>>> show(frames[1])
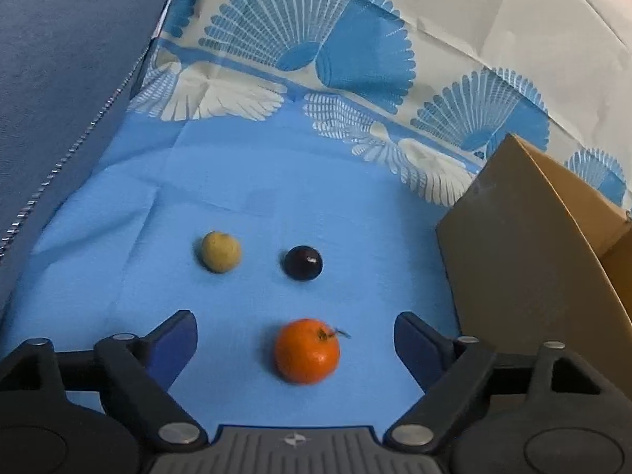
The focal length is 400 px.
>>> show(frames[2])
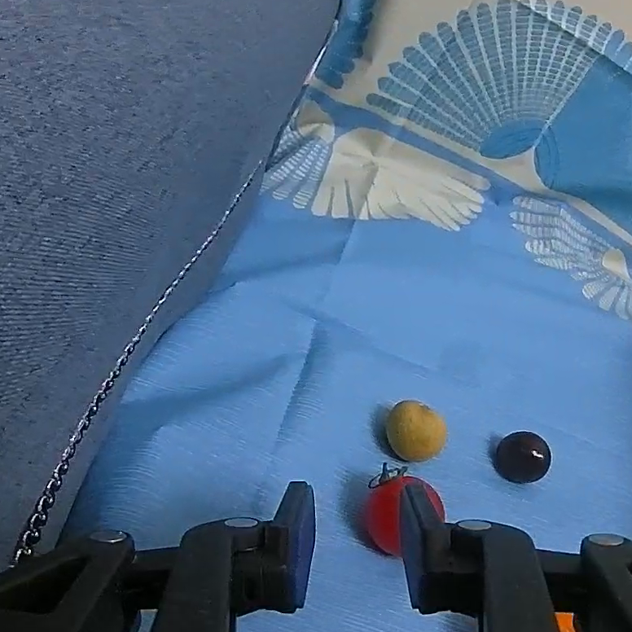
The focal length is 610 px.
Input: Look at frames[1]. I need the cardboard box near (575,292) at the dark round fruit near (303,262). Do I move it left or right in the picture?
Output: left
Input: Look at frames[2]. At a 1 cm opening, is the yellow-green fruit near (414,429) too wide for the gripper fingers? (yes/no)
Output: yes
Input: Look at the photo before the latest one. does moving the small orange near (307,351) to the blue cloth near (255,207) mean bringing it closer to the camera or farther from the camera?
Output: farther
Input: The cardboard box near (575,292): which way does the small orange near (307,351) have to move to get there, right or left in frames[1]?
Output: right
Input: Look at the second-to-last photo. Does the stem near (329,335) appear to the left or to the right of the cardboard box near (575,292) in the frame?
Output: left
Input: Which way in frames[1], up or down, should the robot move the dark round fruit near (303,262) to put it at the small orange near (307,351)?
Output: down
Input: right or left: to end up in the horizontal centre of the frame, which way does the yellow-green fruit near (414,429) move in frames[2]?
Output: left
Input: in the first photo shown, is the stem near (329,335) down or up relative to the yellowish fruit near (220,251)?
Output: down
